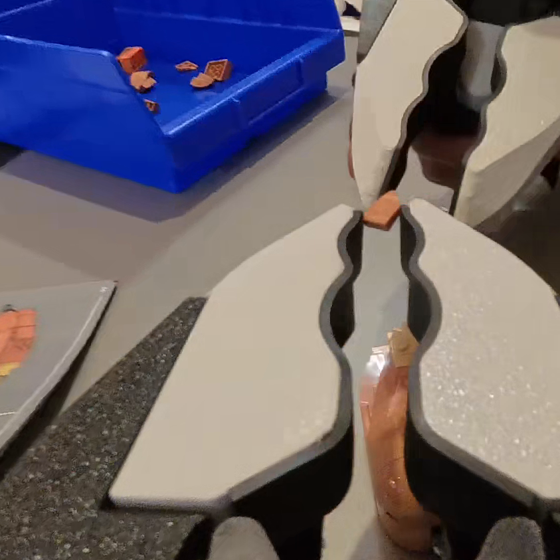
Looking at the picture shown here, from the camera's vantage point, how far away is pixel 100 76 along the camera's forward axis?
328mm

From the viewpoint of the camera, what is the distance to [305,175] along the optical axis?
37.4cm

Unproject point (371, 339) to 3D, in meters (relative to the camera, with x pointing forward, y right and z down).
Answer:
(0.250, 0.045, 0.027)

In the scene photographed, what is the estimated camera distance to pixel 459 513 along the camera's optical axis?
0.07 meters

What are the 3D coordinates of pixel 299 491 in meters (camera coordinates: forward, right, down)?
(0.072, 0.004, 0.027)

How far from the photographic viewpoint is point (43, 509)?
0.232 feet

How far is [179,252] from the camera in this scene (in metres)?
0.34

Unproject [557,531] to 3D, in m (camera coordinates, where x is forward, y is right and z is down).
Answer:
(0.058, 0.032, 0.029)

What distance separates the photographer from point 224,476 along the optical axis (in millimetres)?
70

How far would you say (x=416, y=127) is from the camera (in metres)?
0.17

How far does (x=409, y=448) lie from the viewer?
7.5 cm

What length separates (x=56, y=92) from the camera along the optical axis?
375 millimetres
